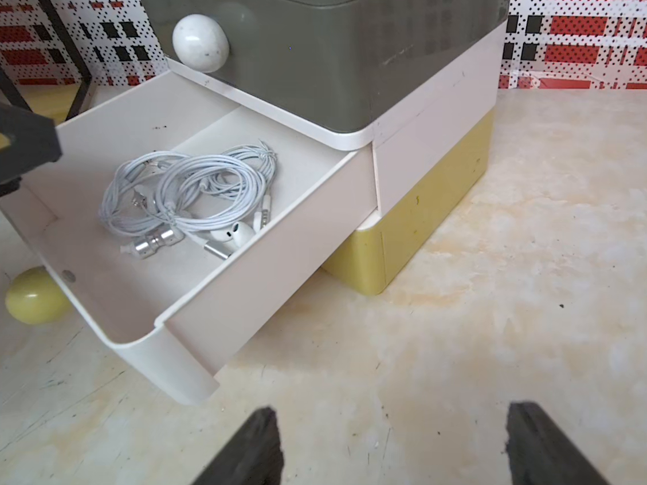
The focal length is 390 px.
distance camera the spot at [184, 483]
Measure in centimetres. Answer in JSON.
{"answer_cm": 25.8}
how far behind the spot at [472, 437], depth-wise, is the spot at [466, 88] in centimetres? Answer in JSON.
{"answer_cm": 3.9}
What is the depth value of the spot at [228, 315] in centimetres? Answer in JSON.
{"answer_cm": 19.7}
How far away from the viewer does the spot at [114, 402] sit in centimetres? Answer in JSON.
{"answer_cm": 30.2}
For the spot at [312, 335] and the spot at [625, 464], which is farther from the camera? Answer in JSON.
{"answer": "spot at [312, 335]"}
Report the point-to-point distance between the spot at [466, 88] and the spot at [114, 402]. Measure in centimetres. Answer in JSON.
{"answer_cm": 32.7}
